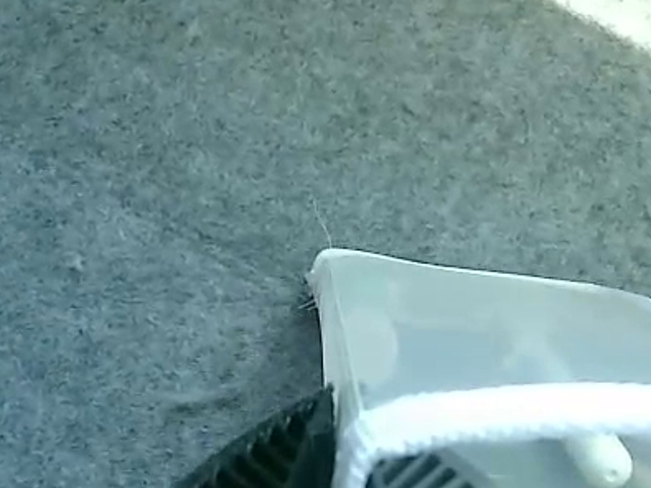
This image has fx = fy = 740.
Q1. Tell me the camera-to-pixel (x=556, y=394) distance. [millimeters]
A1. It's roughly 110 mm from the lens.

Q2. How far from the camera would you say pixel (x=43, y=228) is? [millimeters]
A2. That's 312 mm.

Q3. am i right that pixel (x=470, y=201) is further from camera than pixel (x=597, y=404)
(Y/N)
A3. Y

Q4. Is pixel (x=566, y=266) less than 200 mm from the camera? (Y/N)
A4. N

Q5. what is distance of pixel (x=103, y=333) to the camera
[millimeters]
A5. About 300 mm.

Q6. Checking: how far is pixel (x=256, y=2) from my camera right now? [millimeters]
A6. Estimated at 341 mm.

